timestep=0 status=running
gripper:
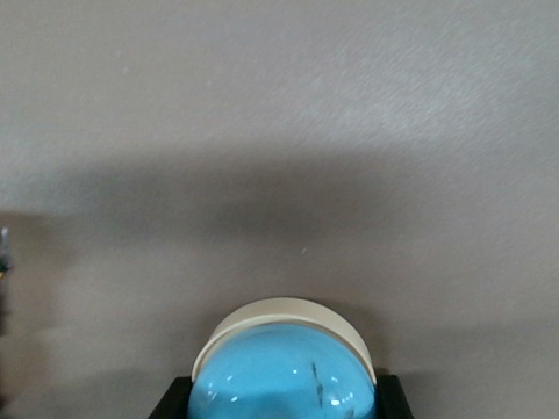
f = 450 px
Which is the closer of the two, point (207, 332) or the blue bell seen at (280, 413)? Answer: The blue bell seen at (280, 413)
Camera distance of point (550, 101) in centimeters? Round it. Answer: 13 cm
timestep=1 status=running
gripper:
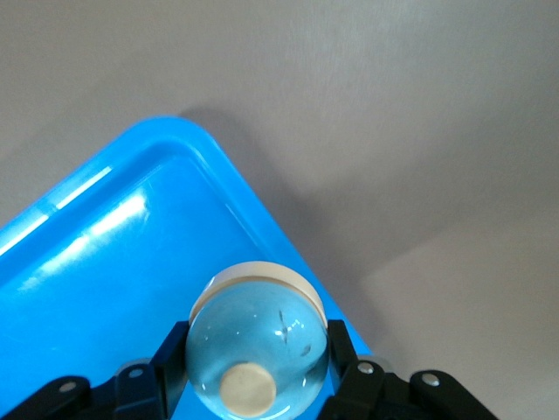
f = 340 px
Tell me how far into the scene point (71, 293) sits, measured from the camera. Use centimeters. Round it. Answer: 24 cm
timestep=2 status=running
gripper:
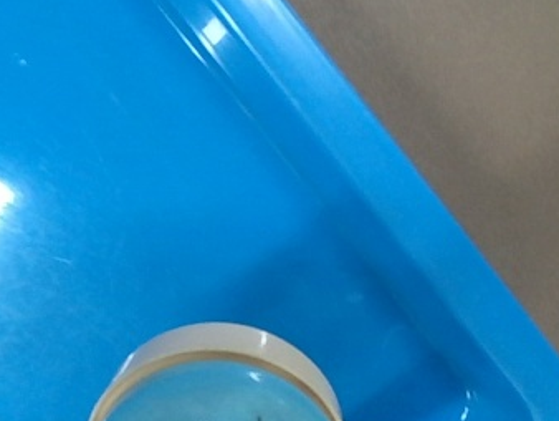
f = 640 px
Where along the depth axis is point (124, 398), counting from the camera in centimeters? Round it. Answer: 13 cm
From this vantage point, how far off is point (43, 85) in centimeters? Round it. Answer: 17 cm
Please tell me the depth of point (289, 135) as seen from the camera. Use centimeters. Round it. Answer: 16 cm
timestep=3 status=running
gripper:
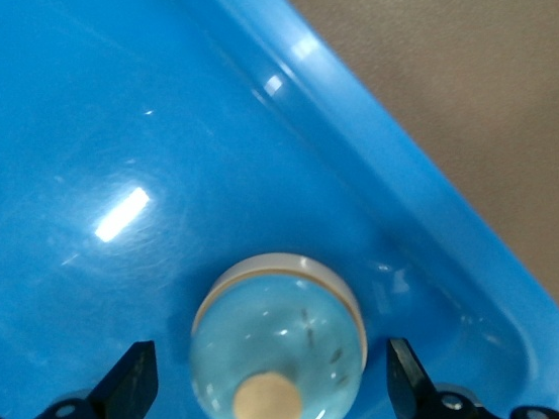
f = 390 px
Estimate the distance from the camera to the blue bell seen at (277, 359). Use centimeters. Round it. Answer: 12 cm
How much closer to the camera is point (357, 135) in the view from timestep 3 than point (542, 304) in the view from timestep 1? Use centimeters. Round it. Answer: 15 cm
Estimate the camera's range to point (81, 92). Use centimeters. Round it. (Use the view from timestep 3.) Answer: 14 cm
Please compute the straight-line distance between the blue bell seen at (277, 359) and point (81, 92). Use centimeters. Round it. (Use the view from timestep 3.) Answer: 11 cm
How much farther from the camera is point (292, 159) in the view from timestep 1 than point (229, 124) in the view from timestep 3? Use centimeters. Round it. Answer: 9 cm
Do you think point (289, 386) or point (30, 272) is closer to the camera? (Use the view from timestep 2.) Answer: Point (289, 386)
